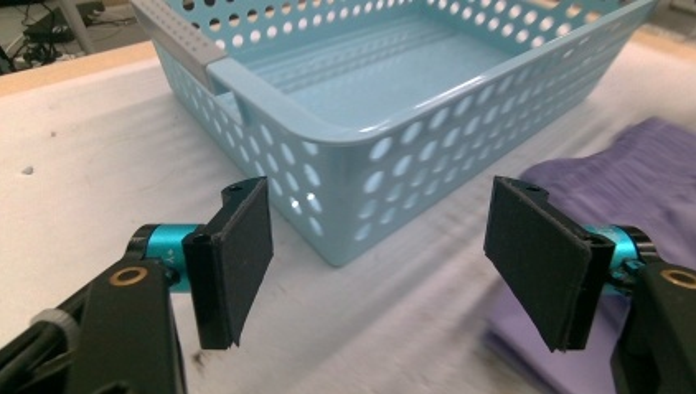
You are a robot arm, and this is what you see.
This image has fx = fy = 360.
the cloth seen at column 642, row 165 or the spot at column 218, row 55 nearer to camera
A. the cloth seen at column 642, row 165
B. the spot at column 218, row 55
B
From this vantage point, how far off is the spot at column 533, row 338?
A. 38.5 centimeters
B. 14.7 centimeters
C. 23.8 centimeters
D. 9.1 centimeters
B
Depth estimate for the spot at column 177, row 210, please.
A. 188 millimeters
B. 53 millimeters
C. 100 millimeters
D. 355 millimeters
A
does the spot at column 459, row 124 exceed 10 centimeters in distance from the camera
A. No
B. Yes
B
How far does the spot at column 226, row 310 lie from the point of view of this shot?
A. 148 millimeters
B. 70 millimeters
B
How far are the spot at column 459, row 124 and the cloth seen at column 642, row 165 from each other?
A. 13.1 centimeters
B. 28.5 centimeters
A
